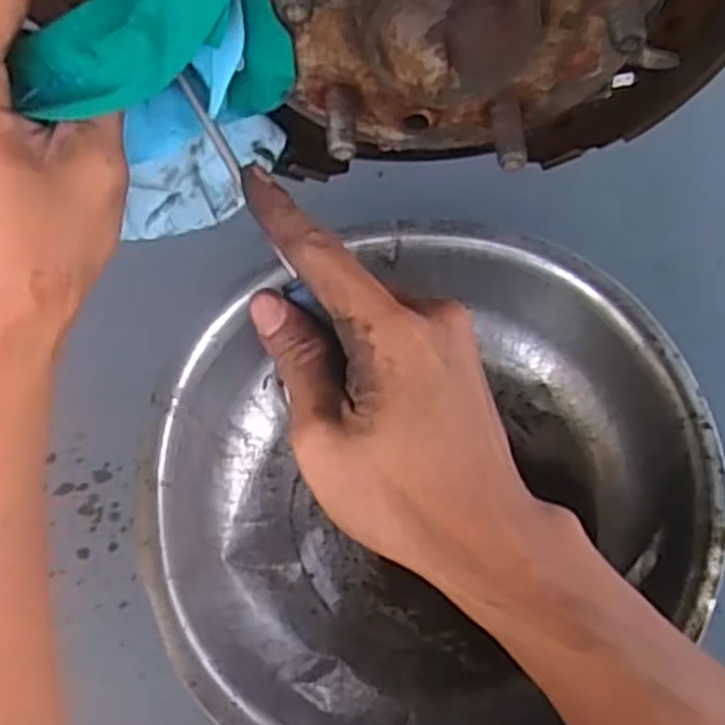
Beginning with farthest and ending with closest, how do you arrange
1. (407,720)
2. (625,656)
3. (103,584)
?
(103,584) > (407,720) > (625,656)

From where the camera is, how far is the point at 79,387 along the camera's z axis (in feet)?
3.061

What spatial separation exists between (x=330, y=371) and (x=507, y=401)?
2.008ft

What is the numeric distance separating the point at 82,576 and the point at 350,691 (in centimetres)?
30.0

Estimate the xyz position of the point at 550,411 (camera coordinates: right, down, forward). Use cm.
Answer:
(20.3, 5.3, 86.7)

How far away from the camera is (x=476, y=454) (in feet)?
0.932

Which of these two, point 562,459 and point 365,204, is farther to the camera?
point 365,204

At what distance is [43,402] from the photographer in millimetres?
276

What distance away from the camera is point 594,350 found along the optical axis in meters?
0.799

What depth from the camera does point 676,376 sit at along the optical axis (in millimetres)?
723

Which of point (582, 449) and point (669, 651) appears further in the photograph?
point (582, 449)

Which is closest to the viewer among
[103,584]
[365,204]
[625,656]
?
[625,656]

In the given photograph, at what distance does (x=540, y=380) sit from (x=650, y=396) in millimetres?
141

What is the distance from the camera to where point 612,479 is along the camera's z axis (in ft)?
2.635

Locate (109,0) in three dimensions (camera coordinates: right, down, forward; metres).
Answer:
(-0.082, -0.118, 0.271)

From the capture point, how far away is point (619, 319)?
75.0cm

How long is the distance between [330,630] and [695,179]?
2.173 ft

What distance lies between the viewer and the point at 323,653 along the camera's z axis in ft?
2.569

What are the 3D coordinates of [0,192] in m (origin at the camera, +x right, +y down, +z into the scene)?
(-0.108, -0.051, 0.250)

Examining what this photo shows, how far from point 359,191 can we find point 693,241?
39.9 cm

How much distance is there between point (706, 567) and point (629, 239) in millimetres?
448

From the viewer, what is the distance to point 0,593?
0.859 feet

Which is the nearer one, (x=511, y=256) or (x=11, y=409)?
(x=11, y=409)
